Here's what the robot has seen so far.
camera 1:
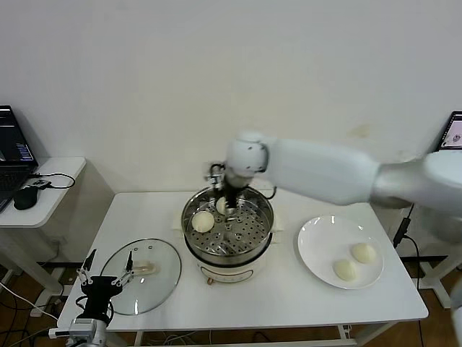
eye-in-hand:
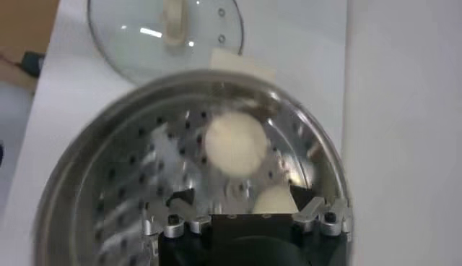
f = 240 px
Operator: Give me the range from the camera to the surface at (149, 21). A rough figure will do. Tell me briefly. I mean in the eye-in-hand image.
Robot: Roughly 432 mm from the viewpoint.
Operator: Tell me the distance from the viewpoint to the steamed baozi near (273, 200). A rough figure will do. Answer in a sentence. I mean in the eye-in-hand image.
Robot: I'd estimate 274 mm.
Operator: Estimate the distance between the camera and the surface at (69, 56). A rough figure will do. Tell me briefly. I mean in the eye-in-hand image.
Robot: Close to 391 mm.
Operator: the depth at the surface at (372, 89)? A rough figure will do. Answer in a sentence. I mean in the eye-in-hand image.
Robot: It's roughly 538 mm from the lens.
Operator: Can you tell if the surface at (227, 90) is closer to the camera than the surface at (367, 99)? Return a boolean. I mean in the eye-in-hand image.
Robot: True
